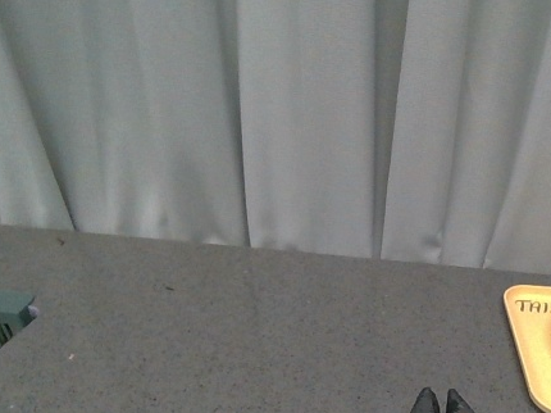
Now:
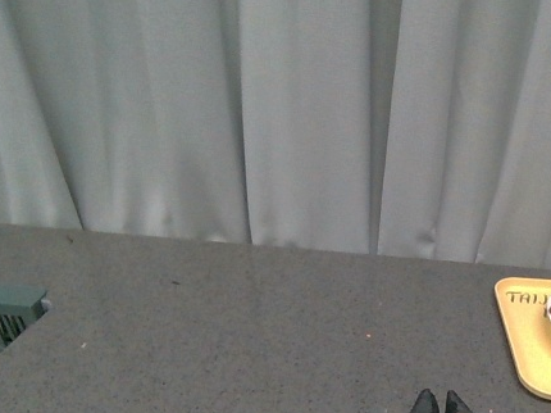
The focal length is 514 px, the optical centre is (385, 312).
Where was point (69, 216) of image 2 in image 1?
[61, 216]
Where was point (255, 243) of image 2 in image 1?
[254, 245]
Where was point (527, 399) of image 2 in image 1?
out of view
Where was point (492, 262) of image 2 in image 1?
[501, 268]
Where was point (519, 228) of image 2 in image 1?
[529, 233]
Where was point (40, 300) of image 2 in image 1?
[27, 307]
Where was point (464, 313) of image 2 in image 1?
[471, 323]
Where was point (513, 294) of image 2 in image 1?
[522, 302]
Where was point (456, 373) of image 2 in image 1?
[464, 389]
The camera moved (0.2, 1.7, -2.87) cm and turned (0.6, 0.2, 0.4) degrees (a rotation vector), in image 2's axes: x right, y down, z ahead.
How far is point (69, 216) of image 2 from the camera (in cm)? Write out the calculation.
Same point in image 1: (61, 216)
Lens distortion: small
With the camera's turn undone = (61, 216) rotated by (-0.6, -0.2, -0.4) degrees = (58, 224)
Disparity in x = 58 − 69 = -11 px
Pixels from centre = 58 − 385 = -327 px
Depth = (focal length × move right − pixels from centre × move ahead) ÷ disparity = (514 × 0.2 − (-327) × (-2.87)) ÷ (-11) = (102.8 − 938.49) ÷ (-11) = -835.69 ÷ (-11) = 76.0 cm
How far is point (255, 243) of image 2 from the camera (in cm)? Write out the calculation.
Same point in image 1: (254, 245)
Lens distortion: small
With the camera's turn undone = (254, 245) rotated by (-0.6, -0.2, -0.4) degrees = (252, 251)
Disparity in y = 251 − 243 = 8 px, too small to triangulate
Estimated depth ≈ 75.2 cm
